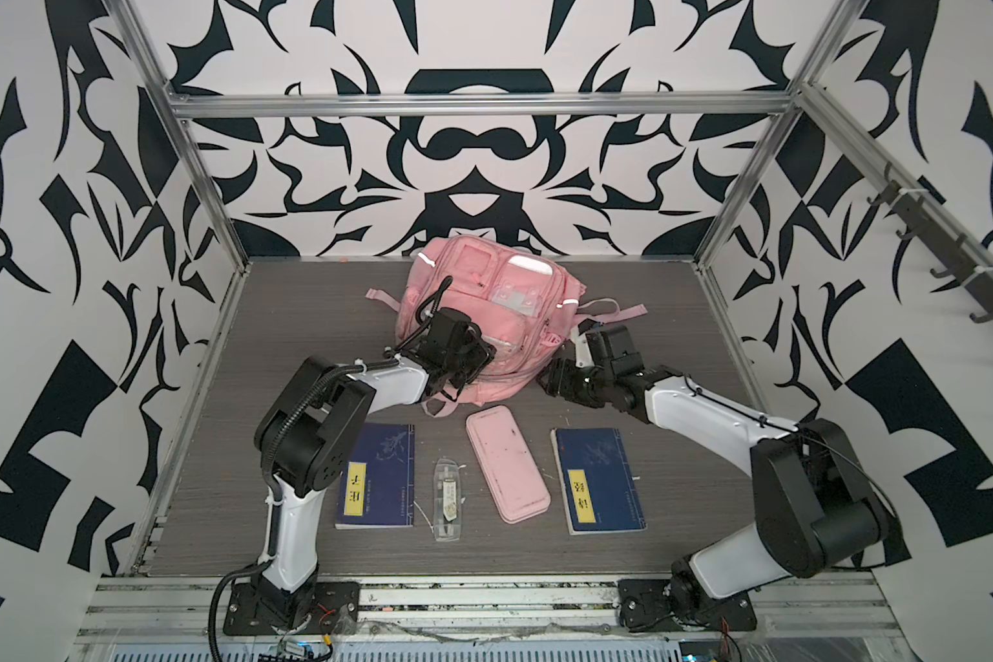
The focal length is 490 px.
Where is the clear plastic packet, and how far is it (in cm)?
(446, 470), 88.6 cm
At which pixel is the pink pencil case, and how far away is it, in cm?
(520, 494), 84.4 cm
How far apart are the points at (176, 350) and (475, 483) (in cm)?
66.7
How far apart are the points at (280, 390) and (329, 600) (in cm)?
40.5
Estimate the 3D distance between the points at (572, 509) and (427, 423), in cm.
30.3
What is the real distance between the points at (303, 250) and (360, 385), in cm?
79.5
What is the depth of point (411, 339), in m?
0.809
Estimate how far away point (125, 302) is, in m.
0.852
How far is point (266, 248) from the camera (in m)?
1.260
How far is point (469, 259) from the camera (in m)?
1.186
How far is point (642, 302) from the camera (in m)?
1.143
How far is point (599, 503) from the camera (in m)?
0.853
